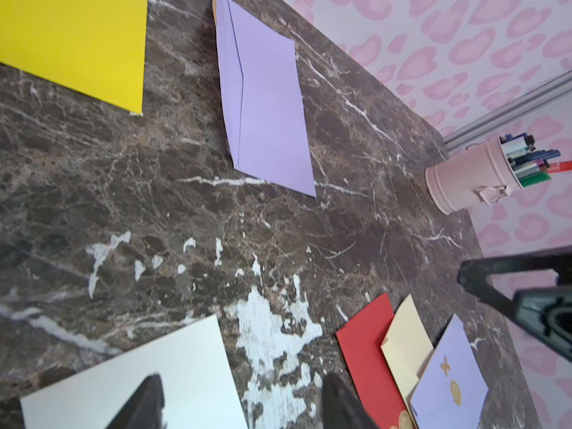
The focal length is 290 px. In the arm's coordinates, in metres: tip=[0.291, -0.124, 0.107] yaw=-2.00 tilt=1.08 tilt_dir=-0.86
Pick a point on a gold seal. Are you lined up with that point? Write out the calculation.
Gold seal: pixel (405, 422)
Going straight down, the gripper lands at: (139, 385)
Gap right in the image ~ 0.268 m
Gap up in the image ~ -0.033 m
Image right, in the arm's axes = (cos(yaw), sin(yaw)) = (cos(-2.00), sin(-2.00)) = (-0.416, -0.909)
Image up, in the arm's axes = (-sin(yaw), cos(yaw)) = (0.909, -0.416)
Move = gap right * image right + gap up * image up = 0.268 * (-0.416, -0.909) + (-0.033) * (0.909, -0.416) = (-0.141, -0.230) m
Goal = tip + move = (0.291, -0.124) + (-0.141, -0.230) = (0.150, -0.354) m
Distance to move = sqrt((-0.141)**2 + (-0.230)**2) = 0.270 m
Lined up (within 0.02 m)? 0.270 >= 0.02, so no
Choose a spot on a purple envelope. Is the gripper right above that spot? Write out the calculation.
Purple envelope: pixel (451, 388)
Going straight down, the gripper lands at: (139, 385)
Gap right in the image ~ 0.380 m
Gap up in the image ~ -0.008 m
Image right, in the arm's axes = (cos(yaw), sin(yaw)) = (cos(-2.00), sin(-2.00)) = (-0.416, -0.909)
Image up, in the arm's axes = (-sin(yaw), cos(yaw)) = (0.909, -0.416)
Move = gap right * image right + gap up * image up = 0.380 * (-0.416, -0.909) + (-0.008) * (0.909, -0.416) = (-0.165, -0.342) m
Goal = tip + move = (0.291, -0.124) + (-0.165, -0.342) = (0.126, -0.466) m
Distance to move = sqrt((-0.165)**2 + (-0.342)**2) = 0.380 m
Lined up (within 0.02 m)? 0.380 >= 0.02, so no
